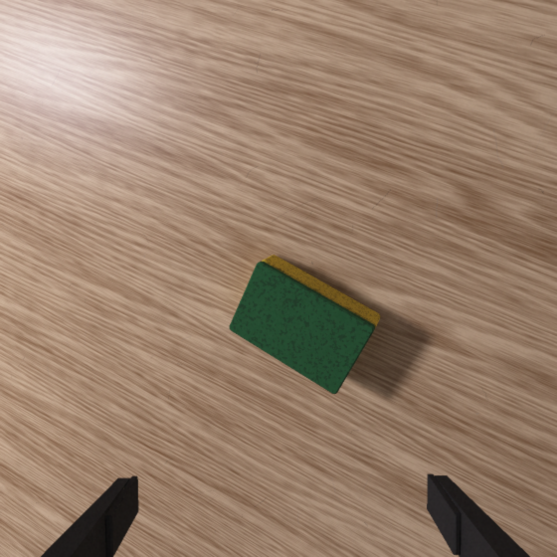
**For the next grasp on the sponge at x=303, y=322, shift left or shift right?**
right

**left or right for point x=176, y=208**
Hmm, left.

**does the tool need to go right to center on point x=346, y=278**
yes

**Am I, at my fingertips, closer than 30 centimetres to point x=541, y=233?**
yes

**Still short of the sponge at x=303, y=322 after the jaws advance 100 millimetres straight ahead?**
yes

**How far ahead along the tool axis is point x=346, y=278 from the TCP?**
Something like 0.214 metres.

